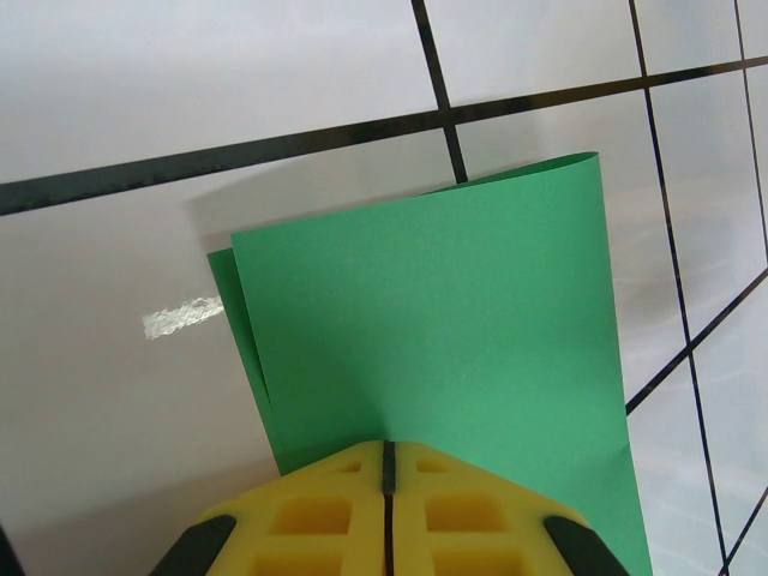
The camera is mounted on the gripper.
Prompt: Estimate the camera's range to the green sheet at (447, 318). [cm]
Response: about 9.6 cm

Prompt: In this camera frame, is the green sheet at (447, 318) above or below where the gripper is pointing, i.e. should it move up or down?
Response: up

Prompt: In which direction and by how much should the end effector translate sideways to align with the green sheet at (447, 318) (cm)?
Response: right by 1.2 cm

